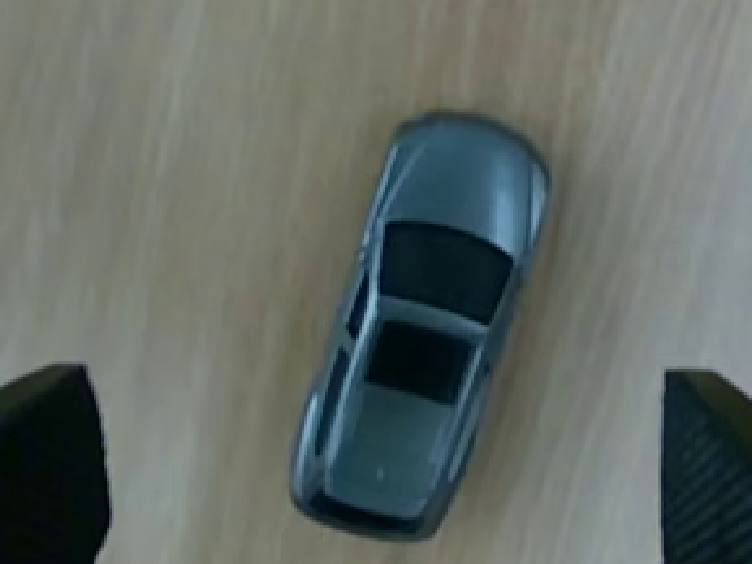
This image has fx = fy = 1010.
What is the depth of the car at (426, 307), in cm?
15.5
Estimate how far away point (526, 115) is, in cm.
16.9
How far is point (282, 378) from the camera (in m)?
0.17
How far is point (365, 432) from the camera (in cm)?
14.9
